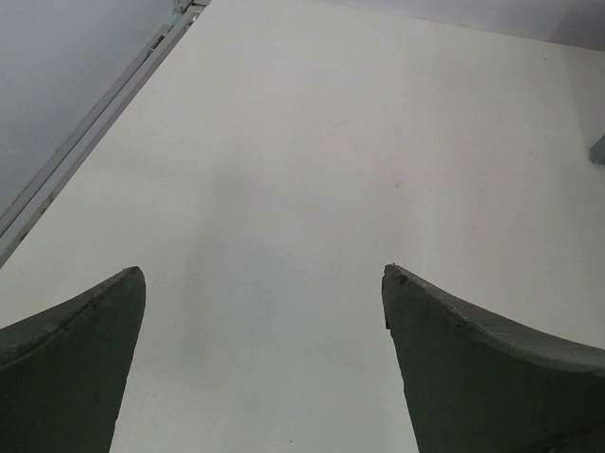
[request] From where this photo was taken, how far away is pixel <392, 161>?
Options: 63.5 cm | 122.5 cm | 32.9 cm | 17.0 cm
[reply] 32.9 cm
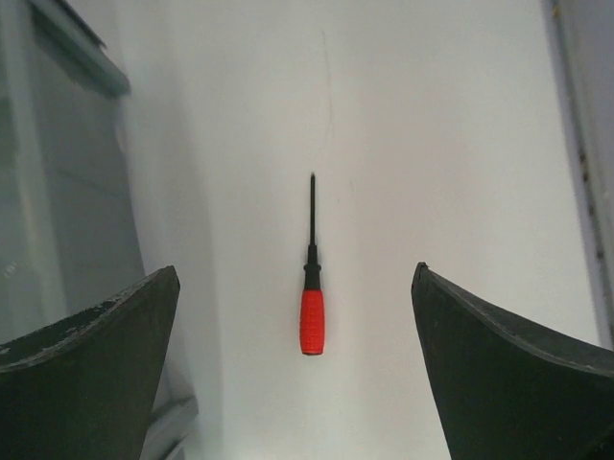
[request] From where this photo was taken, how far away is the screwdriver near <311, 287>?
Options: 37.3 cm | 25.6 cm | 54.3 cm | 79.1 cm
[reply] 37.3 cm
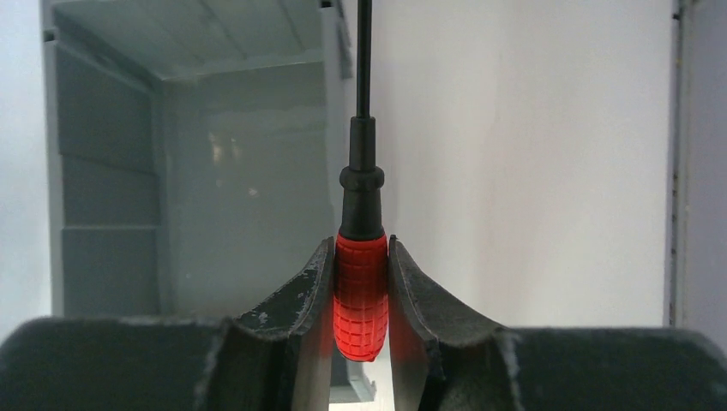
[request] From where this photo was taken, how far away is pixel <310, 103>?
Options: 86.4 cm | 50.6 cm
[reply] 50.6 cm
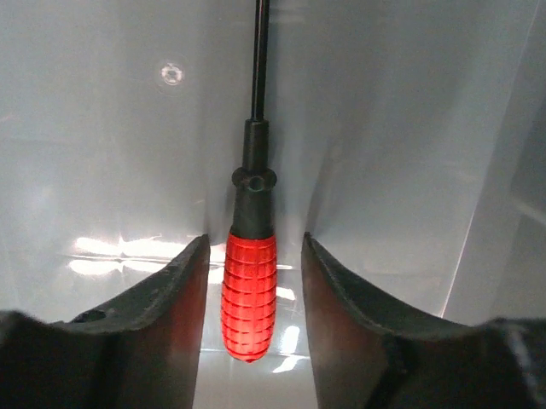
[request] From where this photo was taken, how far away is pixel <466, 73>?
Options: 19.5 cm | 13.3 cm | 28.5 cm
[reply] 13.3 cm
